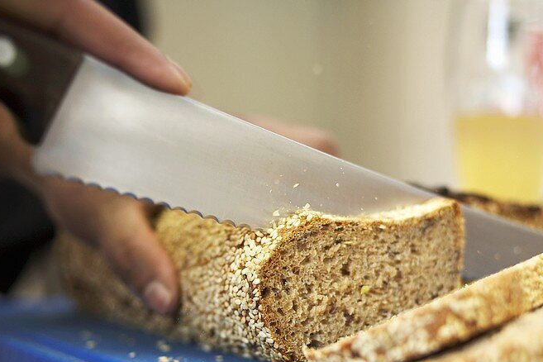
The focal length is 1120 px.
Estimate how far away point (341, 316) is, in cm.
47.3
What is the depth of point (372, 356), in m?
0.385
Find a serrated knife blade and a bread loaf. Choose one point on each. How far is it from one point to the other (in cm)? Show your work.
Serrated knife blade: at (243, 170), depth: about 46.3 cm
Bread loaf: at (283, 278), depth: about 46.2 cm
Difference across the image: about 4.8 cm
Depth difference = 46.3 - 46.2 = 0.1 cm
Straight-line distance = sqrt(difference across the image^2 + depth difference^2) = sqrt(4.8^2 + 0.1^2) = 4.8 cm
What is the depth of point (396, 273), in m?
0.480
